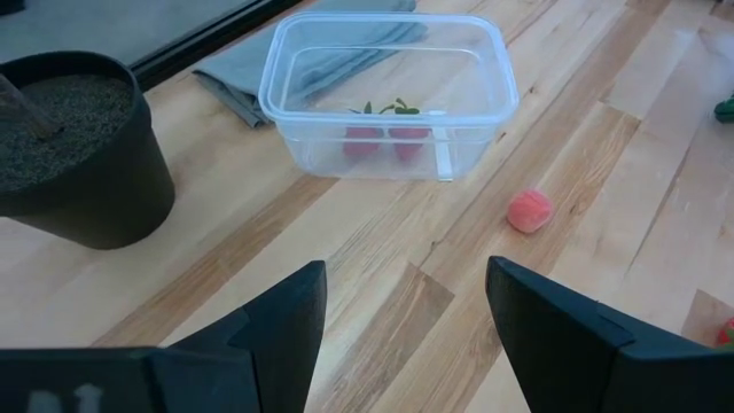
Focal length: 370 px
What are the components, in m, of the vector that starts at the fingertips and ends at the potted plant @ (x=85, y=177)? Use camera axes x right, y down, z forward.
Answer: -0.173, -0.038, 0.100
